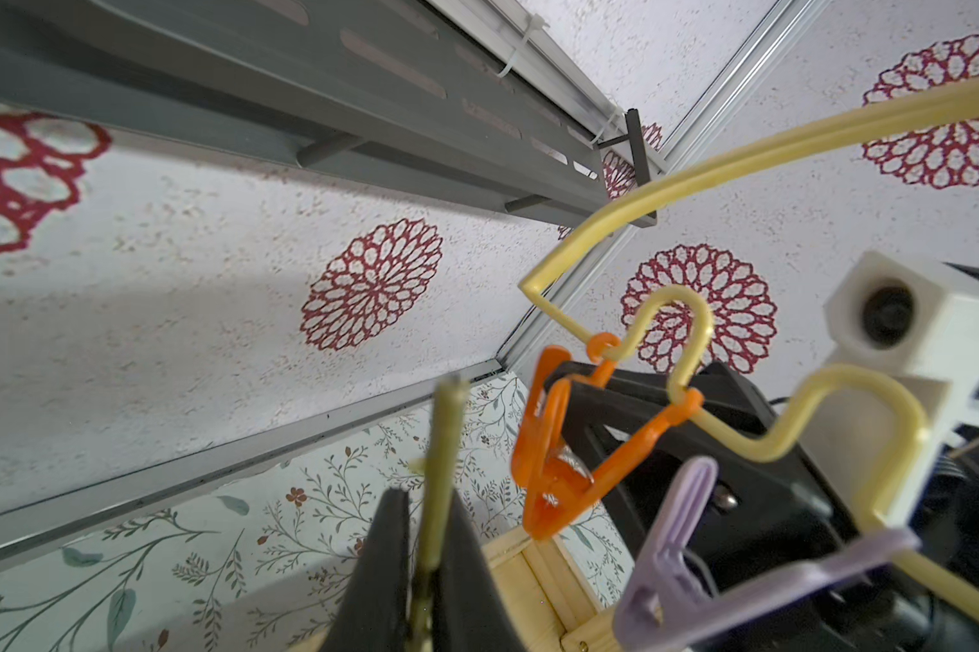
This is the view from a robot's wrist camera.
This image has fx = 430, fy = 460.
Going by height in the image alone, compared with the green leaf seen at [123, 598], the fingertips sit higher.
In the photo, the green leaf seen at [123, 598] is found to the left of the gripper.
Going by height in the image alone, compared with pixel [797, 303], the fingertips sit lower.
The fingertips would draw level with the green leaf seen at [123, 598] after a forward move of 0.105 metres.
